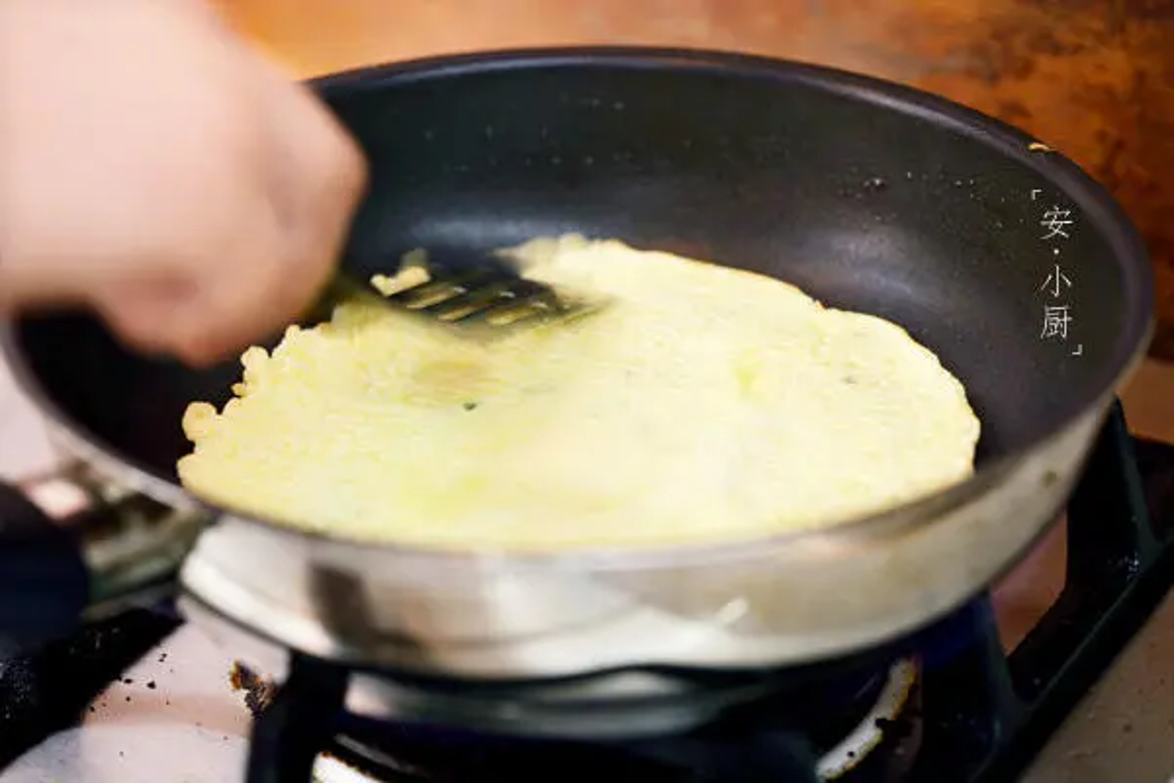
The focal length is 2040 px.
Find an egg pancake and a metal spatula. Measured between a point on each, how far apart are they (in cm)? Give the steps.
Egg pancake: at (589, 419), depth ≈ 50.7 cm
Metal spatula: at (468, 296), depth ≈ 54.5 cm
Difference across the image ≈ 4.6 cm
Depth difference = 54.5 − 50.7 = 3.8 cm
Distance = √(difference across the image² + depth difference²) = √(4.6² + 3.8²) = 6.0 cm
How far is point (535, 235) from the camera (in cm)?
59.0
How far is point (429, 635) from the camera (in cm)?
38.2
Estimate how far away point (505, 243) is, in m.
0.589
